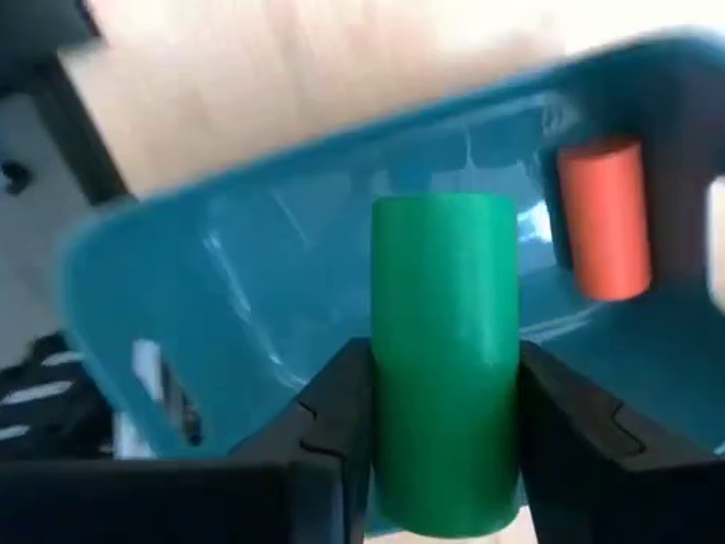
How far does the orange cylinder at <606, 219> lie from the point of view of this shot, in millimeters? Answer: 194 millimetres.
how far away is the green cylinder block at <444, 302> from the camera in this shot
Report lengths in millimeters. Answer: 81 millimetres.
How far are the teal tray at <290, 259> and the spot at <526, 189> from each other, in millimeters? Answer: 111 millimetres.
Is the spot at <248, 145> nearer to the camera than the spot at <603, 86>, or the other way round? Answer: The spot at <603, 86>.
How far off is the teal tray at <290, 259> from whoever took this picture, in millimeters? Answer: 232 millimetres.
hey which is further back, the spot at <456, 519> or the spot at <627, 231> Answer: The spot at <627, 231>.
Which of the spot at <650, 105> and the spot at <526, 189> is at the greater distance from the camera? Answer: The spot at <526, 189>.
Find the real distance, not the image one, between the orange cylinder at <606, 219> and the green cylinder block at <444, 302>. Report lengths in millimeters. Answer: 145 millimetres.
